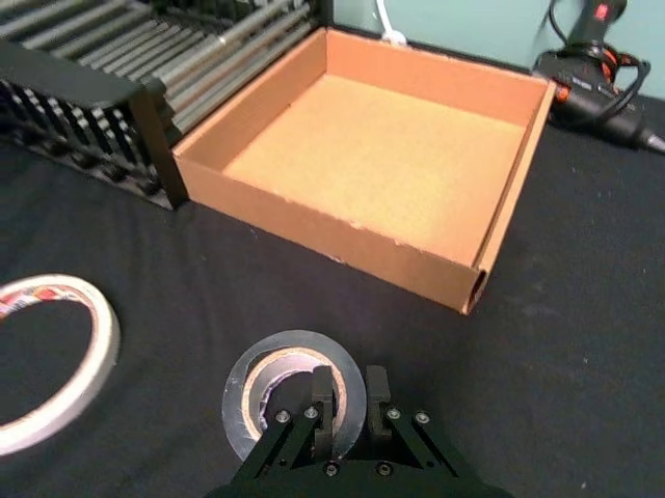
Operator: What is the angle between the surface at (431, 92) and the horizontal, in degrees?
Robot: 85
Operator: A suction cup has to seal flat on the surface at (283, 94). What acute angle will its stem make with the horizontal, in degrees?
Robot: 1
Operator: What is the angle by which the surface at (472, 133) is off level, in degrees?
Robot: 0
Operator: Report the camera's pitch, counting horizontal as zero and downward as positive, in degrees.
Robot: 50
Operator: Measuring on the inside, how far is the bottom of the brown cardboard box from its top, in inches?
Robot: 1.5
